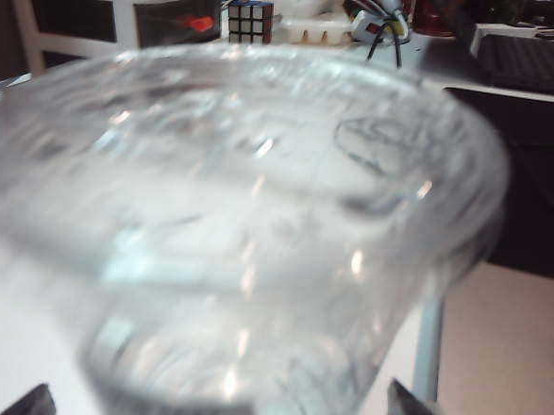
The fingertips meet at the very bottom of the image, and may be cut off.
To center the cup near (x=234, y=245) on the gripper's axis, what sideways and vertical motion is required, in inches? It's 0.3in to the left and 2.1in down in the gripper's frame.
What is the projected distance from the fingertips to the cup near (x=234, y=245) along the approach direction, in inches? Something like 5.9in.
